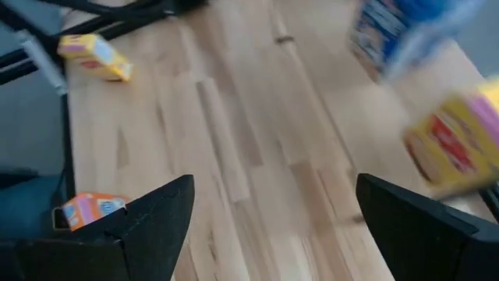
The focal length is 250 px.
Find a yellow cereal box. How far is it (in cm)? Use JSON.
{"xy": [86, 49], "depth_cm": 49.3}
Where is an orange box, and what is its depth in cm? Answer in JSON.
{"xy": [90, 205], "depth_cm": 39.6}
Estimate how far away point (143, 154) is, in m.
0.541
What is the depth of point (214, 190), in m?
0.491
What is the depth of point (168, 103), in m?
0.569
